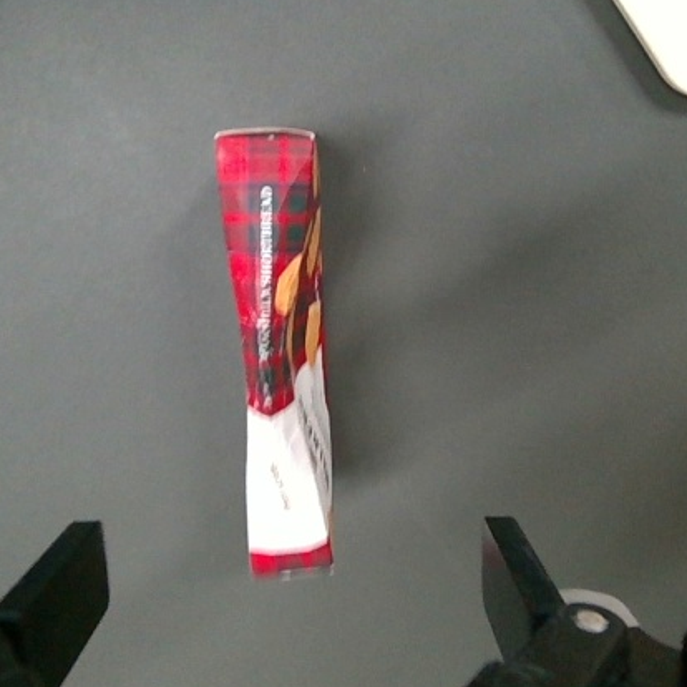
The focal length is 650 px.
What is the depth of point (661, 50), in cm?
35.3
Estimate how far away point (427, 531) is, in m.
0.428
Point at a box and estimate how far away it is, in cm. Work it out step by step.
Pixel: (282, 354)
Edge pixels: (265, 130), (291, 570)
Size in pixels = √((291 − 265)² + (570 − 130)²) = 441 px
Actual size ≈ 20.3 cm
Distance = focal length × actual size / size in pixels = 650 × 20.3 / 441 = 29.9 cm
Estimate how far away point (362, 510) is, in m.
0.421
